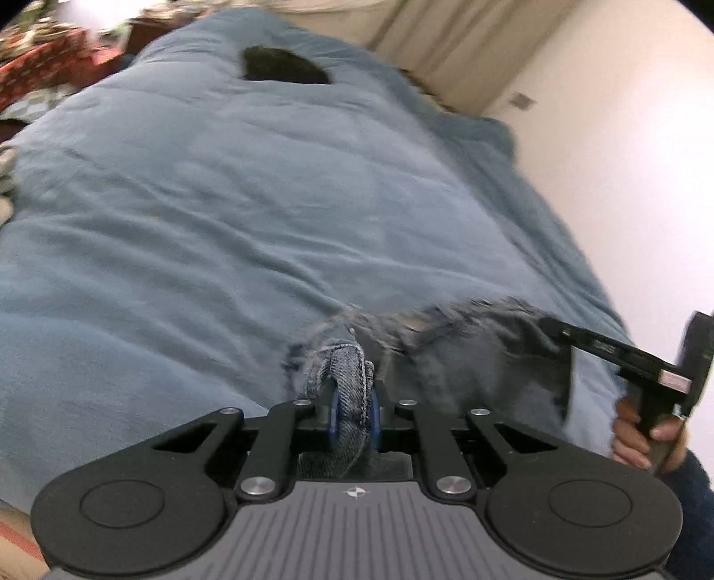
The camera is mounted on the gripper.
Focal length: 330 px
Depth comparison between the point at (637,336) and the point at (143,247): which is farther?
The point at (637,336) is deeper.
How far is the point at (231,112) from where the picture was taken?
About 0.530 m from the camera.
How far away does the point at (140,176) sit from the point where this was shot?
About 0.308 m.
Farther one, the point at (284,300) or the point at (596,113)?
The point at (596,113) is further.
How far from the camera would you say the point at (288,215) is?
Approximately 0.416 m.
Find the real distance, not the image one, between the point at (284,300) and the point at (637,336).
That's roughly 1.115 m.
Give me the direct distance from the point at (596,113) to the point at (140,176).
roughly 1.677 m
